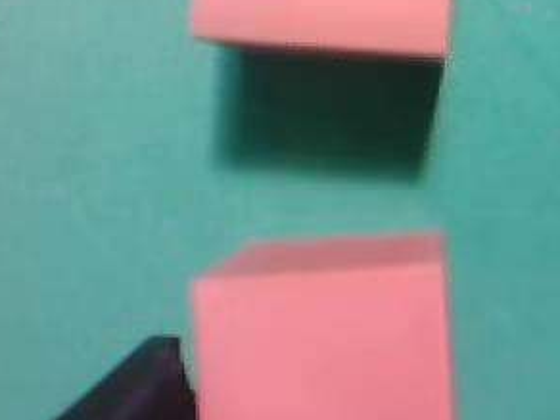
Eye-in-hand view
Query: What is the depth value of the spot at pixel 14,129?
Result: The spot at pixel 14,129 sits about 14.3 cm away.
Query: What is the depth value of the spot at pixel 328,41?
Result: The spot at pixel 328,41 sits about 10.5 cm away.
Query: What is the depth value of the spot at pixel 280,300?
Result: The spot at pixel 280,300 sits about 11.2 cm away.
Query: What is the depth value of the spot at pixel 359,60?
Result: The spot at pixel 359,60 sits about 13.3 cm away.
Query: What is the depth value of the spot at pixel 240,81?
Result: The spot at pixel 240,81 sits about 13.7 cm away.
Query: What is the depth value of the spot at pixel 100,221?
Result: The spot at pixel 100,221 sits about 14.3 cm away.
